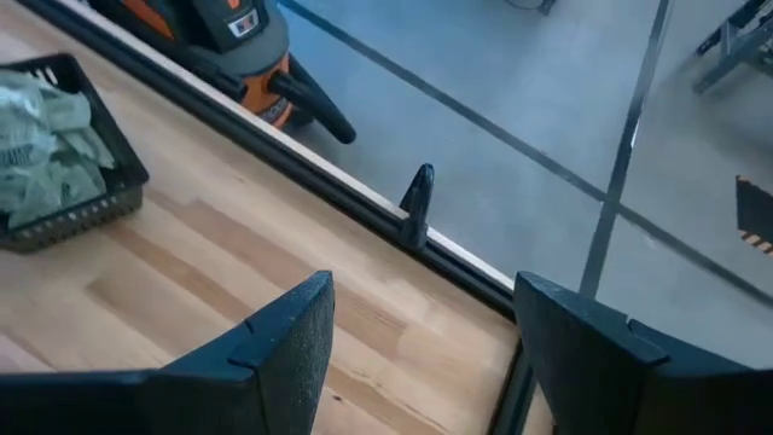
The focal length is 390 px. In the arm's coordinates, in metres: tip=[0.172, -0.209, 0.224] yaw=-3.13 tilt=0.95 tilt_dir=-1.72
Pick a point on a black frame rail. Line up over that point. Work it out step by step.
Black frame rail: pixel (404, 231)
Going straight down, the gripper lands at: (339, 404)
Error right in the image: about 0.047 m
Error up in the image: about 0.149 m
Image right, in the arm's axes = (cos(yaw), sin(yaw)) = (cos(-3.13), sin(-3.13)) = (-1.000, -0.012)
Image up, in the arm's axes = (-sin(yaw), cos(yaw)) = (0.012, -1.000)
Move = error right * image right + error up * image up = 0.047 * (-1.000, -0.012) + 0.149 * (0.012, -1.000) = (-0.045, -0.150) m
Target = tip + move = (0.172, -0.209) + (-0.045, -0.150) = (0.127, -0.359) m
Distance to move = sqrt((-0.045)^2 + (-0.150)^2) = 0.157 m
Lined up already (within 0.02 m)? 0.157 >= 0.02, so no
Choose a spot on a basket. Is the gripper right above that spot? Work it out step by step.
Basket: pixel (54, 68)
Going straight down, the gripper lands at: (339, 404)
Error right in the image: about -0.273 m
Error up in the image: about 0.244 m
Image right, in the arm's axes = (cos(yaw), sin(yaw)) = (cos(-3.13), sin(-3.13)) = (-1.000, -0.012)
Image up, in the arm's axes = (-sin(yaw), cos(yaw)) = (0.012, -1.000)
Move = error right * image right + error up * image up = -0.273 * (-1.000, -0.012) + 0.244 * (0.012, -1.000) = (0.276, -0.241) m
Target = tip + move = (0.172, -0.209) + (0.276, -0.241) = (0.448, -0.450) m
Distance to move = sqrt(0.276^2 + (-0.241)^2) = 0.366 m
Lined up (within 0.02 m)? 0.366 >= 0.02, so no
